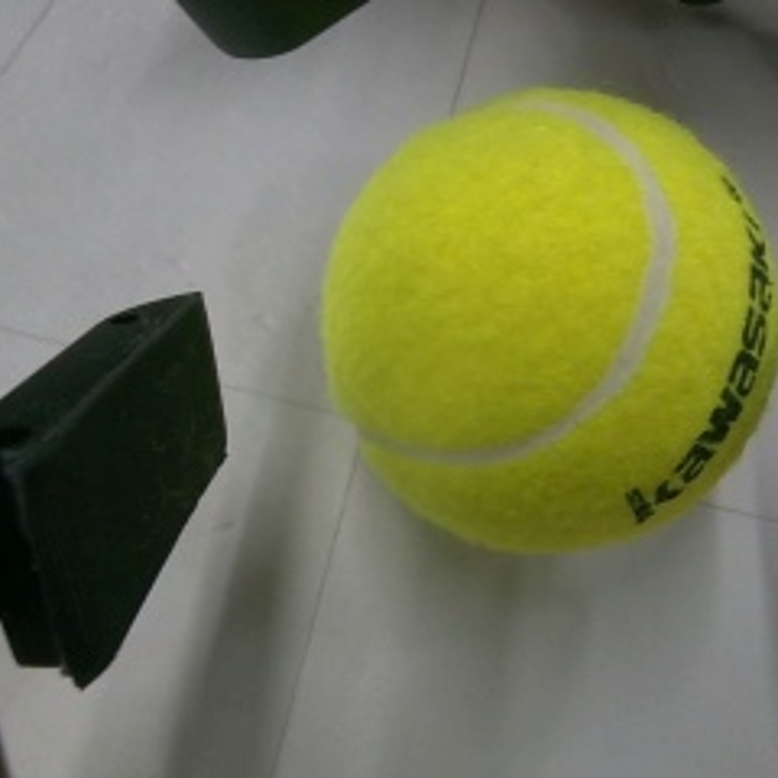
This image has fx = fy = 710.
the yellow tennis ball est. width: 6.0cm
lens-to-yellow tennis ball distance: 8.0cm
